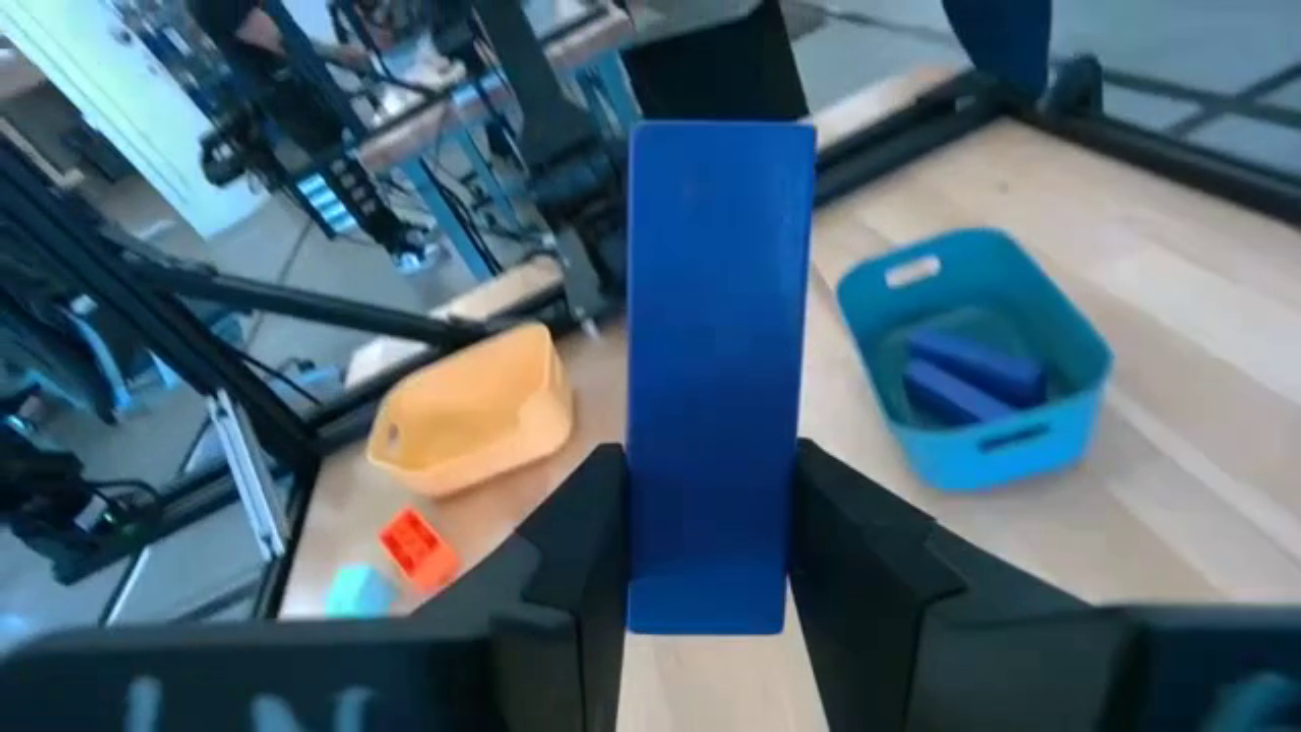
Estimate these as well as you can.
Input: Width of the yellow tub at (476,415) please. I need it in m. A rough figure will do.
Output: Somewhere near 0.16 m.
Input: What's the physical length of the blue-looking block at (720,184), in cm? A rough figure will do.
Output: 7 cm or so.
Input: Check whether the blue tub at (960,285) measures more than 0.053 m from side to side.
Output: yes
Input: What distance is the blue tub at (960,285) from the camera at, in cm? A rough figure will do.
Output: It's 41 cm away.
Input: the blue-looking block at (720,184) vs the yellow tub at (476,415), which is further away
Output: The yellow tub, it's more distant.
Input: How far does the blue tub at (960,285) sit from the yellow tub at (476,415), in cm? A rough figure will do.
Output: They're about 38 cm apart.
